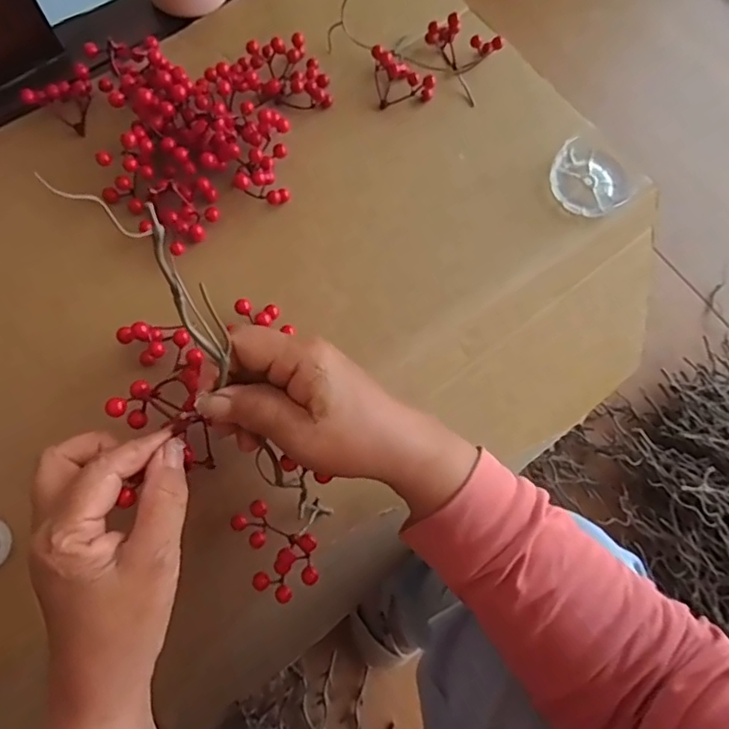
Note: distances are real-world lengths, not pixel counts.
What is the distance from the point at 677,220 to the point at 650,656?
79.1cm

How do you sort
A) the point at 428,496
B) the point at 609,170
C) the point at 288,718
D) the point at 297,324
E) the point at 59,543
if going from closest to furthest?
the point at 59,543, the point at 428,496, the point at 297,324, the point at 609,170, the point at 288,718

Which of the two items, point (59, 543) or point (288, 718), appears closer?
point (59, 543)

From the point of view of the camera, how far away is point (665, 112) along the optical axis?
91.1cm

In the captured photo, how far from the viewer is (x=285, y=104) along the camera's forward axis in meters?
0.451

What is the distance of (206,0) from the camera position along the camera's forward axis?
18.41 inches

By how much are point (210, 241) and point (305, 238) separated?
7.0 cm

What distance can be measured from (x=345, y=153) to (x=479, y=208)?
11.4 cm

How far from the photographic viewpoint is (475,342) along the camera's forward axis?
0.449 m

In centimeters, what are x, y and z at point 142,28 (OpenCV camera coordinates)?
(-20.2, -30.5, 49.6)

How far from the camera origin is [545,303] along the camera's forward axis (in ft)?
1.534

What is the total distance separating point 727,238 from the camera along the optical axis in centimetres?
92.6

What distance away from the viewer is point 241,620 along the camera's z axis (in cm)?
51.0

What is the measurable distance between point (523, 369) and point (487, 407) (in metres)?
0.045

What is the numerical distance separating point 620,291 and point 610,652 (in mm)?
314

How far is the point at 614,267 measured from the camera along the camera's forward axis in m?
0.486

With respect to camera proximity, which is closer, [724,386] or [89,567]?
[89,567]

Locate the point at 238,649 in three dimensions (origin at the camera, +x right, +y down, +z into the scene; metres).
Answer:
(-0.110, 0.244, 0.513)

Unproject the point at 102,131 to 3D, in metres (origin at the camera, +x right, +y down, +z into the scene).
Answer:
(-0.212, -0.188, 0.445)

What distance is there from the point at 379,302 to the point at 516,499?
6.78 inches

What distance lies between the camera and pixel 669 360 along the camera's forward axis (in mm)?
825

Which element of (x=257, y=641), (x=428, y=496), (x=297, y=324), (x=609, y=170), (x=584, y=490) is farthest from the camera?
(x=584, y=490)
